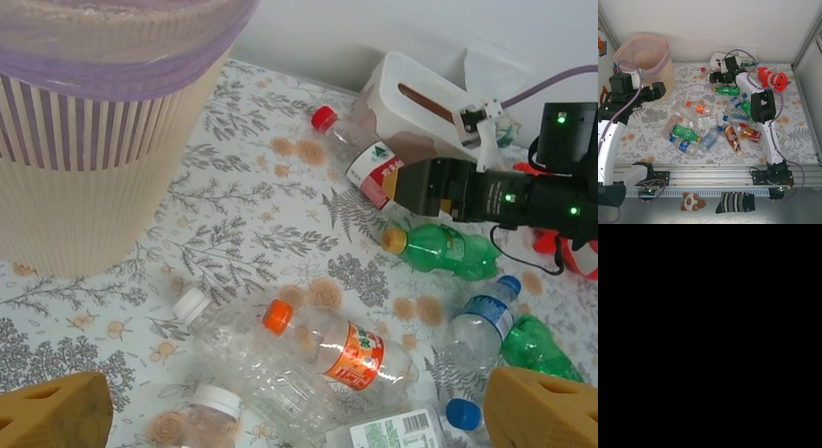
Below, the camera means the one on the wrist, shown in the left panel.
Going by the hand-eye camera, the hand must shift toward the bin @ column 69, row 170 up.
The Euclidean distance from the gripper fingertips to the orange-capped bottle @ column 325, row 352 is 0.313 meters.
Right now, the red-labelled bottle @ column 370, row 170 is 0.436 meters from the gripper tips.
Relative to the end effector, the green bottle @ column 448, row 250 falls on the right.
